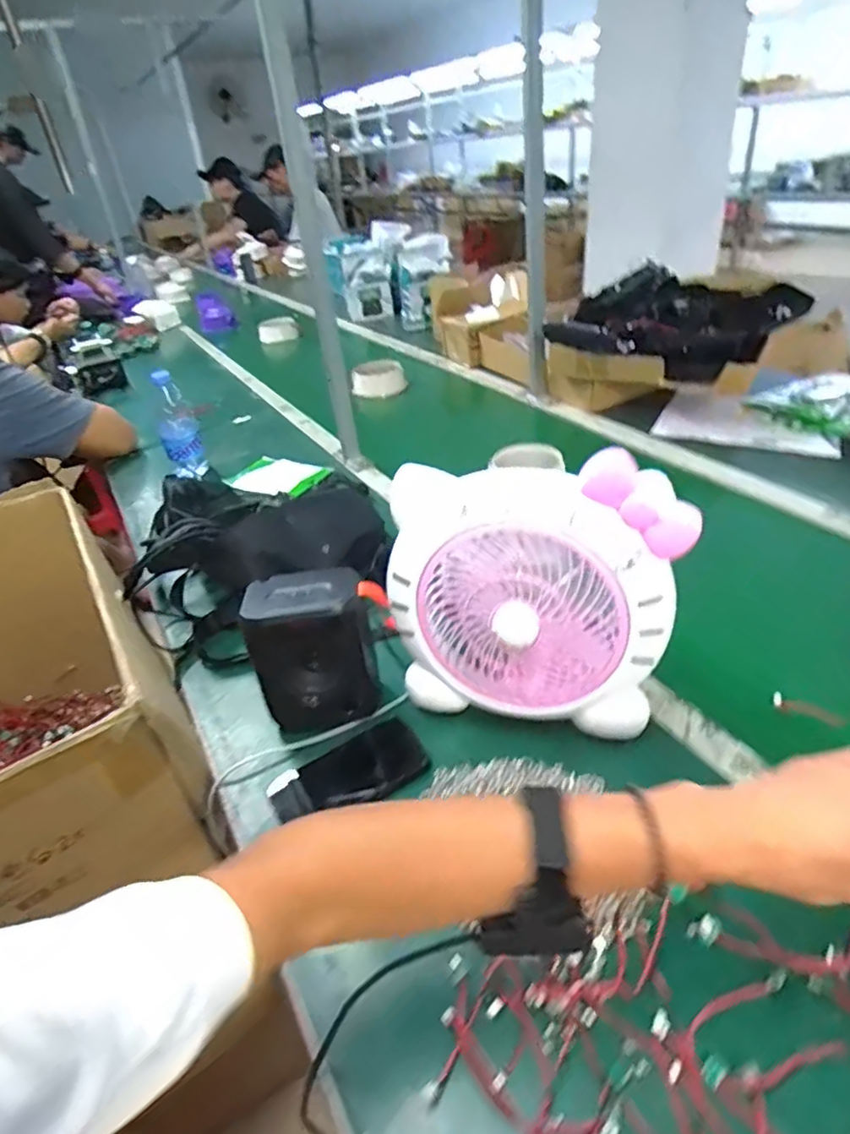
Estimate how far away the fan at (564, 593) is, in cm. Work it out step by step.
Edge pixels: (393, 521), (703, 521)
Physical span ~ 28.3 cm
Span in pixels = 703 - 393 = 310 px
Focal length ~ 620 px
Depth = focal length * physical span / span in pixels = 620 * 28.3 / 310 = 56.6 cm
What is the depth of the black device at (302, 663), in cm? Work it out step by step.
Edge pixels: (289, 574), (331, 730)
Physical span ~ 16.0 cm
Span in pixels = sqrt((331 - 289)**2 + (730 - 574)**2) = 162 px
Depth = focal length * physical span / span in pixels = 620 * 16.0 / 162 = 61.2 cm
